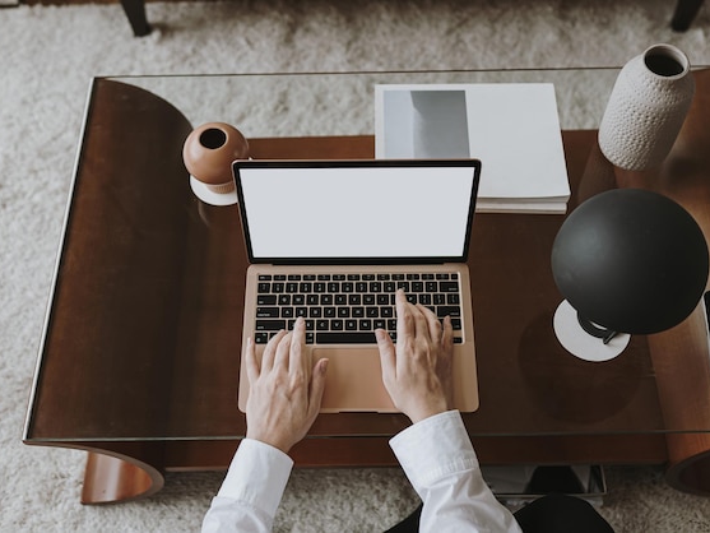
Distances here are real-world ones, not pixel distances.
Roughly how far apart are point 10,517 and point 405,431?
859mm

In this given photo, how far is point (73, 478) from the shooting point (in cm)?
141

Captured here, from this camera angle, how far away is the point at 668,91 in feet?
3.37

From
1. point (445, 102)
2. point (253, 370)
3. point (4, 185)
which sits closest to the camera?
point (253, 370)

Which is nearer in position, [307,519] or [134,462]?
[134,462]

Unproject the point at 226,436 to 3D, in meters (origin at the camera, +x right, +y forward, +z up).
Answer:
(-0.17, 1.01, -0.23)

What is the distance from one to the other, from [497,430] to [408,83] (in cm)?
58

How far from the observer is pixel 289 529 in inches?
53.1

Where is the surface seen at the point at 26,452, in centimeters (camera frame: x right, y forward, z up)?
(-62, 144, -35)

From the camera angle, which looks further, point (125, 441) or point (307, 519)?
point (307, 519)

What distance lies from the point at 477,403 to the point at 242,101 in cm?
66

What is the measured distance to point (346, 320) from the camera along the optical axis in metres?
1.04

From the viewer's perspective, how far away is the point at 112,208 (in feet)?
3.77

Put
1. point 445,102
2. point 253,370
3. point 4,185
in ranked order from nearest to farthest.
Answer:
point 253,370 → point 445,102 → point 4,185

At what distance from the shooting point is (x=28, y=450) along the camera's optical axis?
4.71 ft

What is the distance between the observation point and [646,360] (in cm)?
104

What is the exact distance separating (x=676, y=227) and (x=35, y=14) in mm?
1668

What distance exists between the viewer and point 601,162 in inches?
47.3

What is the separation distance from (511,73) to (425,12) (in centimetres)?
69

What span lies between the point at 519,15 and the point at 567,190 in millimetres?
874

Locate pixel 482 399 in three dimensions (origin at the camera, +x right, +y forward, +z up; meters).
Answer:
(0.17, 1.01, -0.18)

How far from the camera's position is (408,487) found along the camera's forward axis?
137cm
